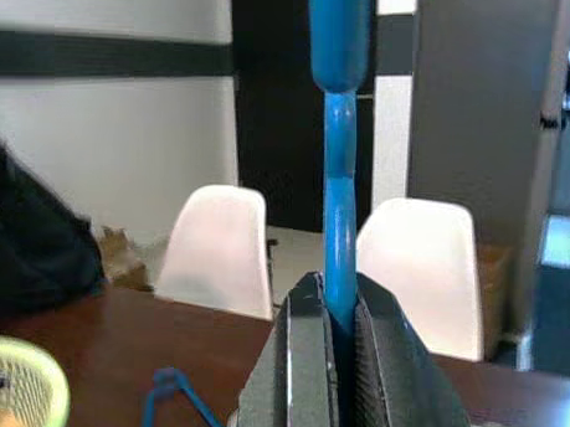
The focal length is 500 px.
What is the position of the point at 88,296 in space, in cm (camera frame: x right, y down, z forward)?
(-34.0, 14.3, 87.4)

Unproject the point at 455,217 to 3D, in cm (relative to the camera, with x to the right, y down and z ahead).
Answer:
(38.0, 0.9, 111.9)

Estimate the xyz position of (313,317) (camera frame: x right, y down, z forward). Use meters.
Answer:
(0.005, 0.018, 0.085)

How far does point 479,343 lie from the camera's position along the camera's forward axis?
102.1cm

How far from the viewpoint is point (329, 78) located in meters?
0.092

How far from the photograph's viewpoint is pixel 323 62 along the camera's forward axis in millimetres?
91

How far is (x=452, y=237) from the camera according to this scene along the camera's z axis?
3.632 feet

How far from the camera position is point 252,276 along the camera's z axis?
1.124 m

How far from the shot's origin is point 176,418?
0.549 metres

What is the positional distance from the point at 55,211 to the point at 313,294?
848mm

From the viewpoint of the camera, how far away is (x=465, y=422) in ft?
0.234

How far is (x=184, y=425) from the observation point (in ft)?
1.769

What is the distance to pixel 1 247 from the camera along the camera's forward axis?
2.504 feet

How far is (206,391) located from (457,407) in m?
0.563
